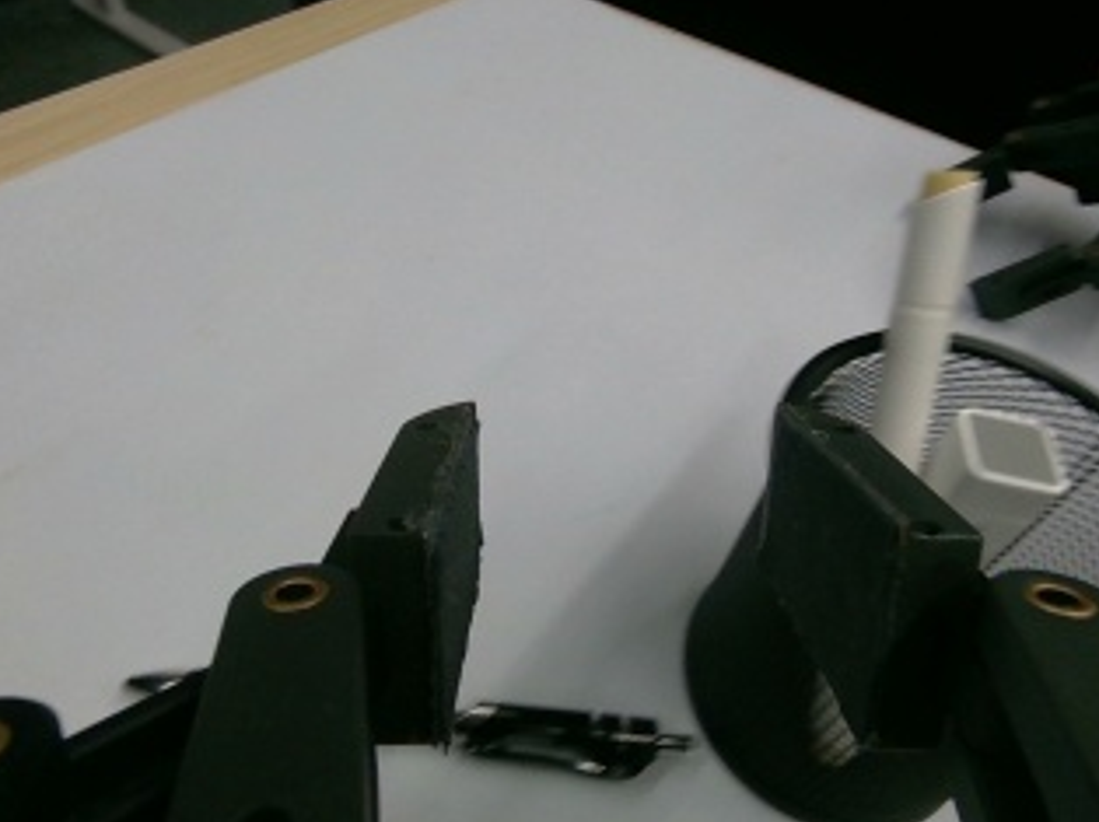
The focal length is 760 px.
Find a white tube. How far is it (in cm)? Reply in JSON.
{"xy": [943, 211], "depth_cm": 15.5}
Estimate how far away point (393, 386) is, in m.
0.279
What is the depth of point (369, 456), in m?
0.258
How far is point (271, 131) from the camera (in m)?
0.384
